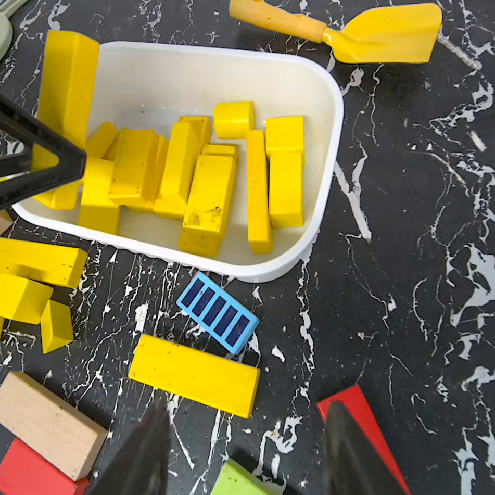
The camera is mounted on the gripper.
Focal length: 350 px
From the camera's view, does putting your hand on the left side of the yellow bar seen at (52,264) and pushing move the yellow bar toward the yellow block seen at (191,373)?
yes
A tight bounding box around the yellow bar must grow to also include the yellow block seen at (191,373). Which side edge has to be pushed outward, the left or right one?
right
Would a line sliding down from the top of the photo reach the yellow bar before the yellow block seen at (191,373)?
yes
